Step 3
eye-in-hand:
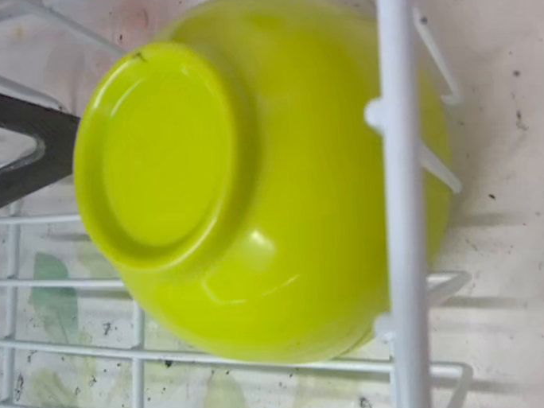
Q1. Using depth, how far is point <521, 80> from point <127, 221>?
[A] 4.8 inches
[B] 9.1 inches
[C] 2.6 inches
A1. [A]

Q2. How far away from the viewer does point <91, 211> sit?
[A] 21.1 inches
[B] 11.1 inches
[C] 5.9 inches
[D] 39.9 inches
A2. [C]

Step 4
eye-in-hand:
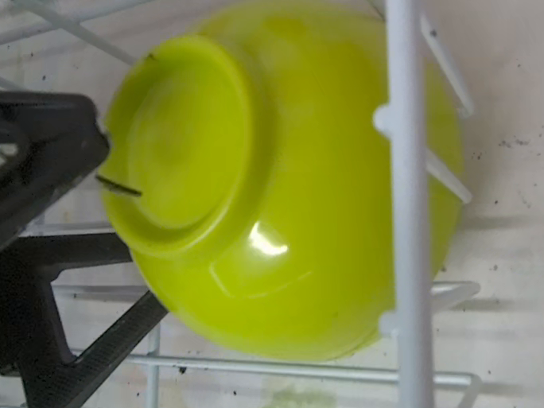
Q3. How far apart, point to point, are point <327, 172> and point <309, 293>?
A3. 1.1 inches

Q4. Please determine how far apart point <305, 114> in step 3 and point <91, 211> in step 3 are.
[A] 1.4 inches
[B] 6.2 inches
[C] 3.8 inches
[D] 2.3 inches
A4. [D]

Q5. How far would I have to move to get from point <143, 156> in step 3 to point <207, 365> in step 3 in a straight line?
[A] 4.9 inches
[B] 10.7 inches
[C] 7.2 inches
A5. [A]

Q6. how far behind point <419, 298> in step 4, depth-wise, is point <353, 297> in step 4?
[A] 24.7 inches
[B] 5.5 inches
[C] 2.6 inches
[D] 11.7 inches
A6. [C]

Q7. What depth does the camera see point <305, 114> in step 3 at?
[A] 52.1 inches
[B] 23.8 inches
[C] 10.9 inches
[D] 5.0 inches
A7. [D]

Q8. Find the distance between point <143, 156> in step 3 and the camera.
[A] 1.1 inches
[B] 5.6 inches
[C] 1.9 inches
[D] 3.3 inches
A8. [B]

